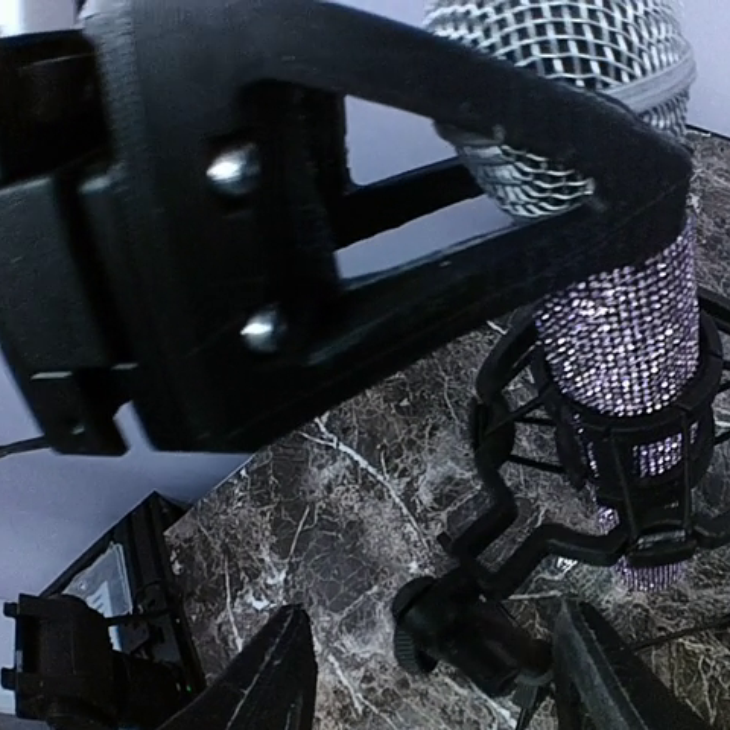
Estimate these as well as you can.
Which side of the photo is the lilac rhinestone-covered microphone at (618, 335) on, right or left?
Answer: Right.
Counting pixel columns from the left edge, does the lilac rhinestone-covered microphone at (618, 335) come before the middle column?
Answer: No.
